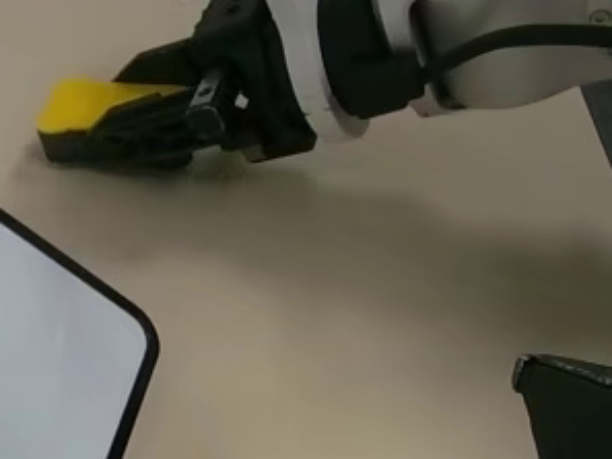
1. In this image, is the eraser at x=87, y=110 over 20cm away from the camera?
Yes.
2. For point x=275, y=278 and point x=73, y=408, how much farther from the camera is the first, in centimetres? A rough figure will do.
9cm.
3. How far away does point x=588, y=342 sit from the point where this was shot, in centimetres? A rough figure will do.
31cm.
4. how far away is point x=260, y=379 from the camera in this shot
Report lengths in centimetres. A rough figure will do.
27cm.
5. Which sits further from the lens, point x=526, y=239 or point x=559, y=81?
Point x=526, y=239.
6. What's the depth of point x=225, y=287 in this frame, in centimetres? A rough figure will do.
30cm.
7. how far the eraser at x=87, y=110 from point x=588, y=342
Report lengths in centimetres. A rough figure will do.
22cm.
